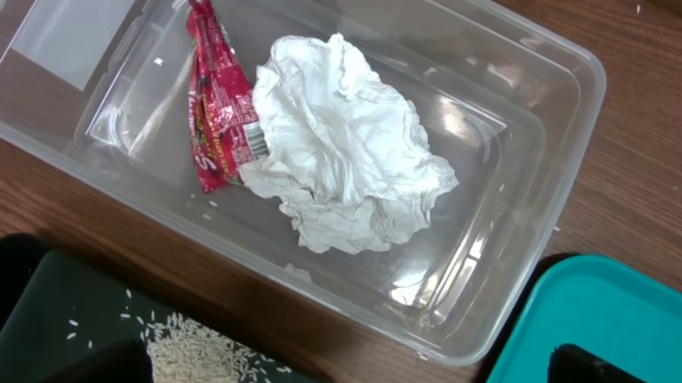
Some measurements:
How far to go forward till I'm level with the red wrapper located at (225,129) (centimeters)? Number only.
22.2

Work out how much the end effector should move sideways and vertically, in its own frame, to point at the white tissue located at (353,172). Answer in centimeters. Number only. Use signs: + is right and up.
[0.2, -2.9]

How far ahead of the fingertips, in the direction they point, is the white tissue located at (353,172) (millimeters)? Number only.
200

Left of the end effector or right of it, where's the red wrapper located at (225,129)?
left

